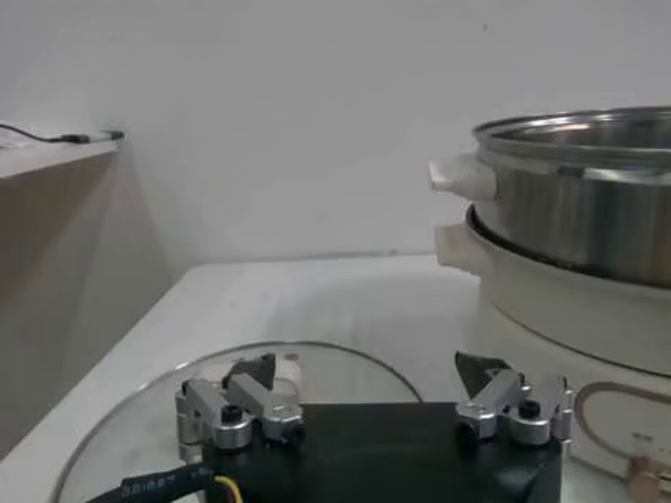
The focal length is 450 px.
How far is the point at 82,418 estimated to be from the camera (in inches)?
15.94

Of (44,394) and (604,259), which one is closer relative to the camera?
(604,259)

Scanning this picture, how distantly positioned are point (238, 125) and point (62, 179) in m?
0.30

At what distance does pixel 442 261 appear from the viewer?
0.37 m

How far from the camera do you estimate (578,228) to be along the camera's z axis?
25.7 centimetres

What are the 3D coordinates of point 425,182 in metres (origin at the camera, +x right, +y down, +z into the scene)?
(0.137, -0.104, 0.681)

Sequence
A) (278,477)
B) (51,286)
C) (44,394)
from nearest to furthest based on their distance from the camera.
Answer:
(278,477)
(51,286)
(44,394)

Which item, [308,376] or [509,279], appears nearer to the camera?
[509,279]

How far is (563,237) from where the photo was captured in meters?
0.27

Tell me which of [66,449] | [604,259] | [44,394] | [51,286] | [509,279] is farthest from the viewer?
[44,394]

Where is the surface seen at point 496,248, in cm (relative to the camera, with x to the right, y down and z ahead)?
(11.4, -0.2, 31.5)

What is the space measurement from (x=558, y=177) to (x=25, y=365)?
3.151ft

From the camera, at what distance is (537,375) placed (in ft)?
1.02

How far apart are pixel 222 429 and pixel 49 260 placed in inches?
29.78

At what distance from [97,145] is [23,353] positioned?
45.9 cm

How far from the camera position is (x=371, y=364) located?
437mm

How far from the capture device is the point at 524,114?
63.6cm

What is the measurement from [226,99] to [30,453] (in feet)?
1.62

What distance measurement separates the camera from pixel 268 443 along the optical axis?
15.8cm

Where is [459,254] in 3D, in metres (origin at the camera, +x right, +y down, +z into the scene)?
(0.099, 0.003, 0.354)

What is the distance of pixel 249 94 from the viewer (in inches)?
25.84

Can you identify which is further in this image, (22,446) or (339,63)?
(339,63)

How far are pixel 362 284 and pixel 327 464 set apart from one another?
480 mm
